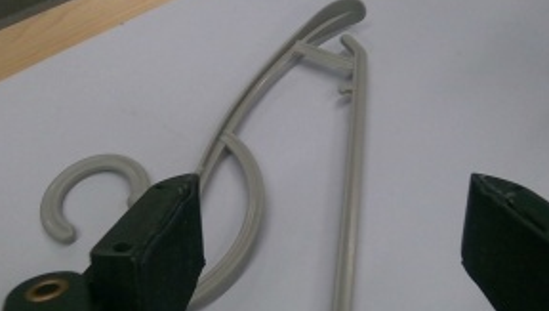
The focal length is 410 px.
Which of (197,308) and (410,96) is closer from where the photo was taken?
(197,308)

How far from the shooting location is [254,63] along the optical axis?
332mm

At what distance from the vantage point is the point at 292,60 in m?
0.33

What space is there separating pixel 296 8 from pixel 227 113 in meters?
0.15

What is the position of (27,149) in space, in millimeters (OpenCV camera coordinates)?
(-163, -3, 277)

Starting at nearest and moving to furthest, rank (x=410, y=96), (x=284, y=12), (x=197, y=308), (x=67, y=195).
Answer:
(x=197, y=308), (x=67, y=195), (x=410, y=96), (x=284, y=12)

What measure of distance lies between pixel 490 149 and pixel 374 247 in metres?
0.12

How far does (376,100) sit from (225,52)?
12.7 centimetres

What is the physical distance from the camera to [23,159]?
272mm

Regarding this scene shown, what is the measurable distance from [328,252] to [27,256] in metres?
0.17

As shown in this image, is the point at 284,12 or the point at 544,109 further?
the point at 284,12

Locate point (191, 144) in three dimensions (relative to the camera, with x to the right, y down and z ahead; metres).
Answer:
(-0.056, -0.007, 0.282)

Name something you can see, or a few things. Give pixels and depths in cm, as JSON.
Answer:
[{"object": "hook", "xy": [75, 170], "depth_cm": 26.4}]

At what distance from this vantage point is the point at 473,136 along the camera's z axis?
0.945 feet

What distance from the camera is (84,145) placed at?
280 mm

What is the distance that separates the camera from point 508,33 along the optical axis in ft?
1.18

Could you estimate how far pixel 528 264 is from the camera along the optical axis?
0.244ft

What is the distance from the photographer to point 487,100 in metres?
0.31
